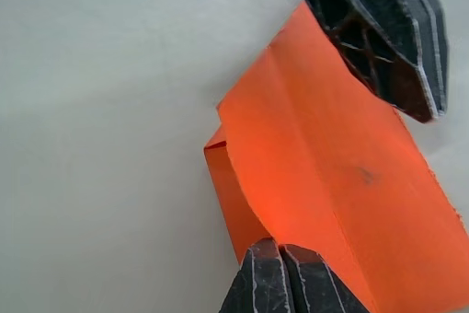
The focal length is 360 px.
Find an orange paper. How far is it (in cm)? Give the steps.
Location: (317, 167)
Endpoints: (233, 247), (413, 141)
Apparent size = sqrt((413 - 233)^2 + (247 - 141)^2) = 209 px
True size: about 7.4 cm
Distance from the camera = focal length * true size / apparent size = 360 * 7.4 / 209 = 12.7 cm
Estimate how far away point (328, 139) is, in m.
0.128
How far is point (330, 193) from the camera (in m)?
0.122
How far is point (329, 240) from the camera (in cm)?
11.4
